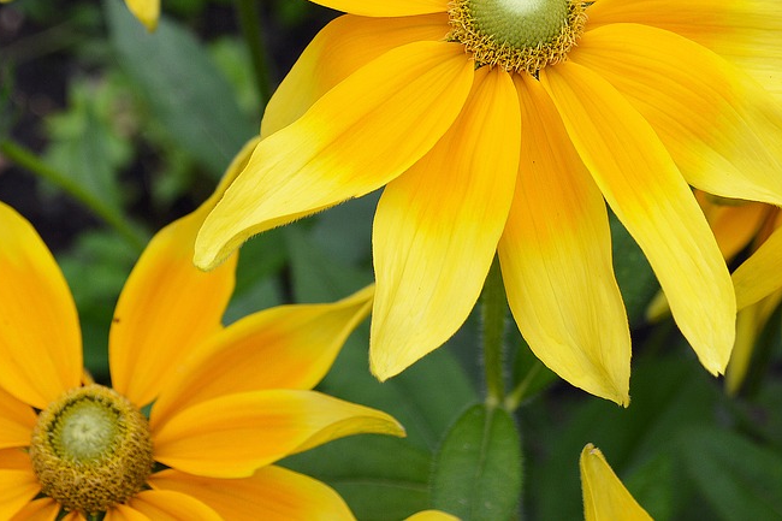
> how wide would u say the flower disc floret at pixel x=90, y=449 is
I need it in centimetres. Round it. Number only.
2
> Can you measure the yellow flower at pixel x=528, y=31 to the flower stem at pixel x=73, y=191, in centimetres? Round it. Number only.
12
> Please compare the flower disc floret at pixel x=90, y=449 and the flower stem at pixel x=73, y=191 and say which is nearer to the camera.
flower disc floret
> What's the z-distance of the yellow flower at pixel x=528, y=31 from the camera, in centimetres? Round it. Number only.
30
